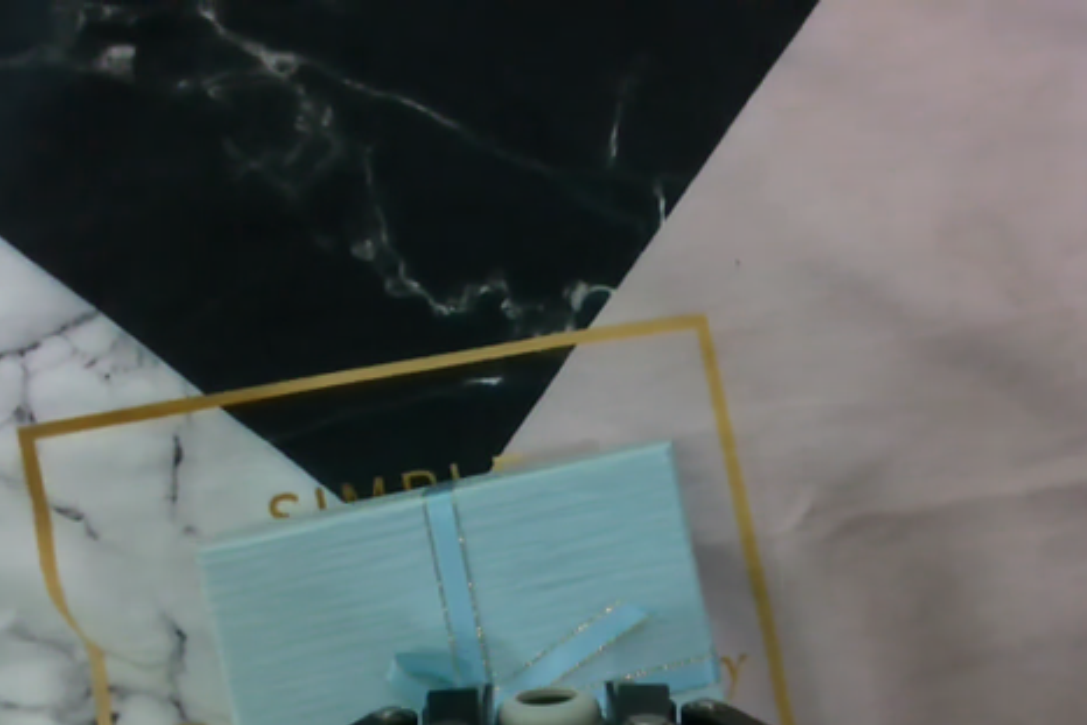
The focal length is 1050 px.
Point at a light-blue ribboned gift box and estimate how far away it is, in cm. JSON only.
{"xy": [505, 579], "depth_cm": 34.2}
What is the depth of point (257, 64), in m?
0.389
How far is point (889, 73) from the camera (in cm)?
40.2
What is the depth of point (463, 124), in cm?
39.4
